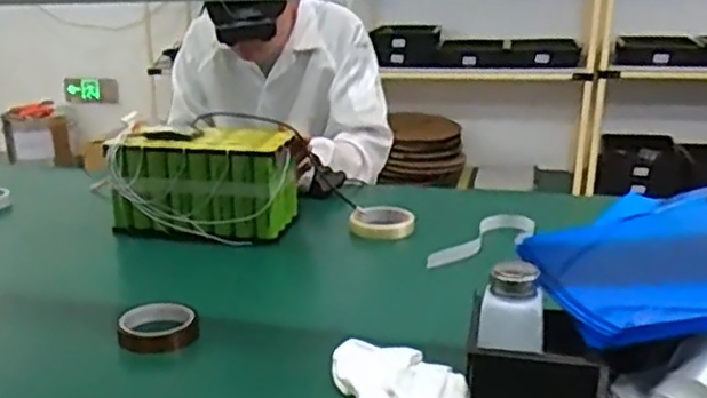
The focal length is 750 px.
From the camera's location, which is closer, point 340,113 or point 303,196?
point 303,196

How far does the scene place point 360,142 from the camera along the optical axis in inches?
56.69

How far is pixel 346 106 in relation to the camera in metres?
1.453

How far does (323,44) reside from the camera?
4.666 feet

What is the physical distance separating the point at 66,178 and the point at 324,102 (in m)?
0.500

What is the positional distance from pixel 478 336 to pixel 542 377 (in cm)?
6.3

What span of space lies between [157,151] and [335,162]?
0.345 m

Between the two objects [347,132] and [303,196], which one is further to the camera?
[347,132]

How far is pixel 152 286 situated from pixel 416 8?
2070mm

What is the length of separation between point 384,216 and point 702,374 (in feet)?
1.976

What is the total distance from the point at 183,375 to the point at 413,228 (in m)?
0.484

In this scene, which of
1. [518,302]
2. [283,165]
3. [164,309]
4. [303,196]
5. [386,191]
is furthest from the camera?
[386,191]

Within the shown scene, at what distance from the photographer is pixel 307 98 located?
1459 mm

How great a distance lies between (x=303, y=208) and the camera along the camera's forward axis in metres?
1.216

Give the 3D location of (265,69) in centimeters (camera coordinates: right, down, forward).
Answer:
(-17.1, -25.2, 145.5)

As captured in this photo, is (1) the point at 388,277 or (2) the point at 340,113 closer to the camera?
(1) the point at 388,277

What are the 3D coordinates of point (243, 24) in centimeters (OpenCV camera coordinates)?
(-18.1, -28.5, 122.7)

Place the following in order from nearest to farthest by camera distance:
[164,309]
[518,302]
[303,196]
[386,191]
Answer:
1. [518,302]
2. [164,309]
3. [303,196]
4. [386,191]

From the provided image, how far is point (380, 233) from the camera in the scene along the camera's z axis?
1.132m

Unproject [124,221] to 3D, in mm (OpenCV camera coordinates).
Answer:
(-363, 35, 1154)

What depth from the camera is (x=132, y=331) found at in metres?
0.806

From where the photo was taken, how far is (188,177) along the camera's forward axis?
109.2cm

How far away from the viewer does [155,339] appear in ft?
2.611
